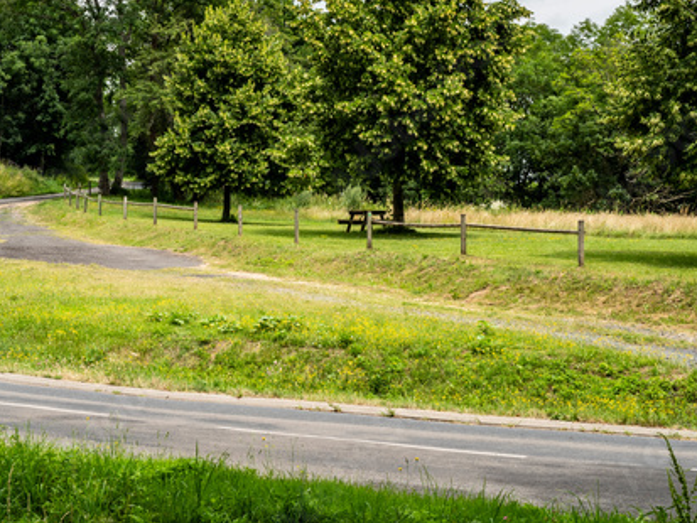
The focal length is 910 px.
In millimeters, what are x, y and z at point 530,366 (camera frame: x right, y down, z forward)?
(2887, 1647, 15507)

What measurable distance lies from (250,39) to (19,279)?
73.7 feet

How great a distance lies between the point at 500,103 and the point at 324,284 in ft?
47.1

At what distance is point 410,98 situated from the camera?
33.0m

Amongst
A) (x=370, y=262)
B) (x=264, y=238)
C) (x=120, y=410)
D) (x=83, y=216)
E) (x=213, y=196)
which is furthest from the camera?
(x=213, y=196)

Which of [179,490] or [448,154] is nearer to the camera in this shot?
[179,490]

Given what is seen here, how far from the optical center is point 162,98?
45.4m

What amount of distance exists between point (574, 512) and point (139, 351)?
10650 mm

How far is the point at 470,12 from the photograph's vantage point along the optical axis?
35.6 metres

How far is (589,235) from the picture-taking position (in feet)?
110

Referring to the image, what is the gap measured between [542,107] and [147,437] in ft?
209

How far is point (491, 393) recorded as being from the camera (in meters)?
14.8

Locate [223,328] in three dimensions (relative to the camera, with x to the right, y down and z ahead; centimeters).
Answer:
(-237, 122, 1714)

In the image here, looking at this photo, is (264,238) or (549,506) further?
(264,238)

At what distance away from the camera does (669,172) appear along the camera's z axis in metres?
26.4

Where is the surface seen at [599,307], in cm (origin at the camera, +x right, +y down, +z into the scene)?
(538, 92, 2087)

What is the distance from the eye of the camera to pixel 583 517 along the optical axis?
7.00m

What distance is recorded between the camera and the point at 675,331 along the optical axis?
19046 millimetres

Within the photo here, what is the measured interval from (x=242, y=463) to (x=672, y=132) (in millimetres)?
20008

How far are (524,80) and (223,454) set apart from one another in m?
67.3

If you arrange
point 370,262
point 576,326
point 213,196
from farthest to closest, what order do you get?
point 213,196
point 370,262
point 576,326

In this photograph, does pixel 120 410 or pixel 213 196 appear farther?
pixel 213 196

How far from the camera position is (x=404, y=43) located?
33.9 m
